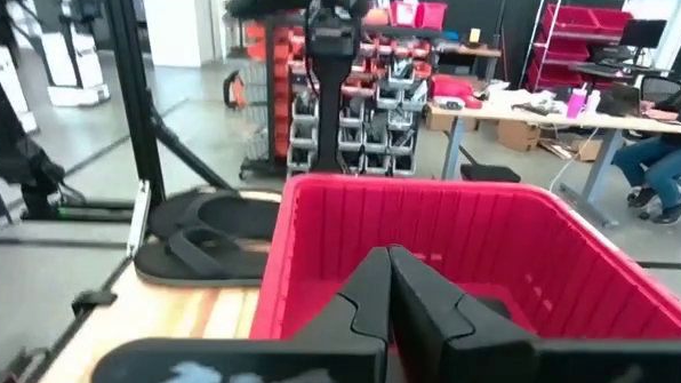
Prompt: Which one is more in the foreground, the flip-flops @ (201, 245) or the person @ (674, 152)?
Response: The flip-flops

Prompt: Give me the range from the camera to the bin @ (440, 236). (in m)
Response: ~0.63 m

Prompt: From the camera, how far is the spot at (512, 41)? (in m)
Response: ~4.07 m

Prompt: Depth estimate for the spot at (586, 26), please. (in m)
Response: ~3.82 m

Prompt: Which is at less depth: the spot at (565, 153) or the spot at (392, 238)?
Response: The spot at (392, 238)

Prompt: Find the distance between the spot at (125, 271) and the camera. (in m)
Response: ~0.67 m

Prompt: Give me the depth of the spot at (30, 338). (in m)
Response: ~1.48 m

